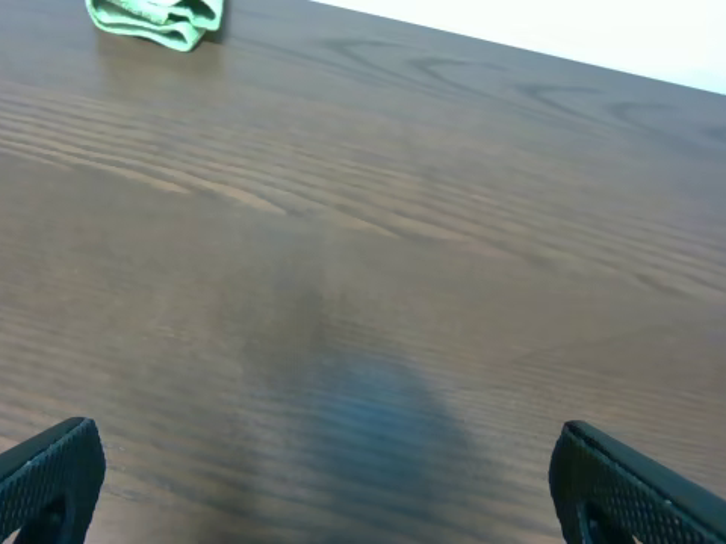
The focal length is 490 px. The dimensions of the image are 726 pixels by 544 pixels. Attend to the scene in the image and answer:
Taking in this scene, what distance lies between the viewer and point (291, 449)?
0.214 meters

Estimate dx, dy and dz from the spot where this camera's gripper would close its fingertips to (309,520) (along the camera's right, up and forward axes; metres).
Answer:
(-0.013, -0.068, 0.104)

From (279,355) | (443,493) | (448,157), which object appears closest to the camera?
(443,493)

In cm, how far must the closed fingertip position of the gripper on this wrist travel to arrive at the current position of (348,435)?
13.7

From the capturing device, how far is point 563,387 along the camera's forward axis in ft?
0.893

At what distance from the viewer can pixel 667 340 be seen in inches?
12.39

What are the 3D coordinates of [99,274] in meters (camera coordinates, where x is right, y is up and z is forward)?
(-0.139, -0.001, 0.247)

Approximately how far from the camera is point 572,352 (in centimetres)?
29.0

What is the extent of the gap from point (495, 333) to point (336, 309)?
0.092 m

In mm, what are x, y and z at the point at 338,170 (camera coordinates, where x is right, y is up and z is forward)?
(-19, 72, 349)

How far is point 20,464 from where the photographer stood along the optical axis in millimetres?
68

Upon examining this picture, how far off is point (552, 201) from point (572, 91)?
0.670 ft

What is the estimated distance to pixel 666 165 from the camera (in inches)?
18.19

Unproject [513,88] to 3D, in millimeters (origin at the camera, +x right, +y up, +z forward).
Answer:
(147, 182, 498)

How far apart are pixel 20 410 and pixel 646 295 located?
363 mm

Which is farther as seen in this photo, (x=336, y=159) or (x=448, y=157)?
(x=448, y=157)

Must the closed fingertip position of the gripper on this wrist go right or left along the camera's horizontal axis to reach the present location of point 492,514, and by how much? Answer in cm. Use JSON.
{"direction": "right", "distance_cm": 6.5}

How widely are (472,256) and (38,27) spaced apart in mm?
397

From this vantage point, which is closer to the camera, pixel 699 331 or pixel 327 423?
pixel 327 423

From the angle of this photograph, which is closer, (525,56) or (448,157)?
(448,157)

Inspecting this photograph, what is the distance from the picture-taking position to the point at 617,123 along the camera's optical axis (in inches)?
19.53

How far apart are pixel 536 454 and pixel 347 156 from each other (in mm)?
231

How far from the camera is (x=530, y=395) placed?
0.865 feet

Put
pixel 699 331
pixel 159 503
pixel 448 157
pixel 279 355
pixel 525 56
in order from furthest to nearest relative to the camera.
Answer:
pixel 525 56 → pixel 448 157 → pixel 699 331 → pixel 279 355 → pixel 159 503

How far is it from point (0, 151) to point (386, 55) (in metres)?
0.346

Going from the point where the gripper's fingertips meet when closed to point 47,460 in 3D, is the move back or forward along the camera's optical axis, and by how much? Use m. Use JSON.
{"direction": "back", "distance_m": 0.021}

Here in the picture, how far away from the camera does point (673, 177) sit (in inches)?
17.75
